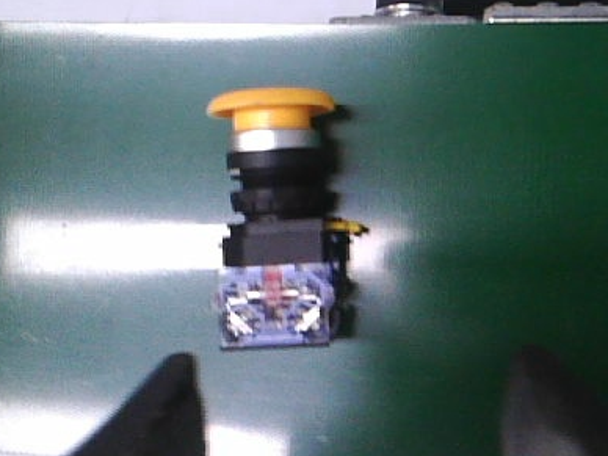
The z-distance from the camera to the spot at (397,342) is 243 mm.
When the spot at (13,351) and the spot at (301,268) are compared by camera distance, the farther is the spot at (13,351).
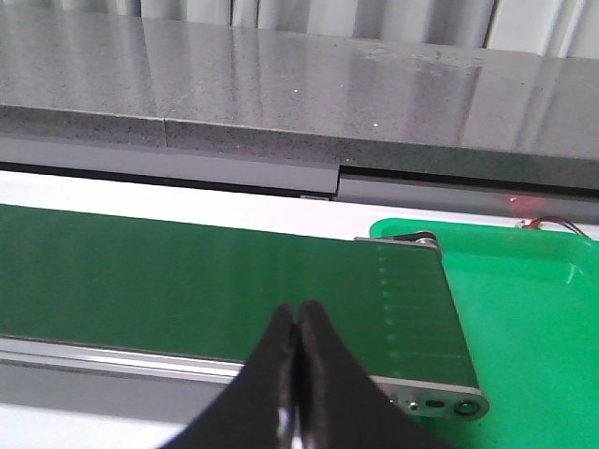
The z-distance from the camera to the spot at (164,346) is 305 mm.
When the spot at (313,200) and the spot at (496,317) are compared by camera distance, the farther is the spot at (313,200).
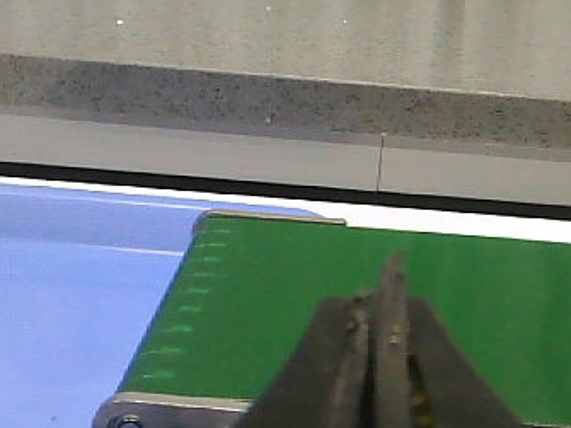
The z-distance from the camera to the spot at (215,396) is 315 mm.
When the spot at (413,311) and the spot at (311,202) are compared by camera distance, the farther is the spot at (311,202).
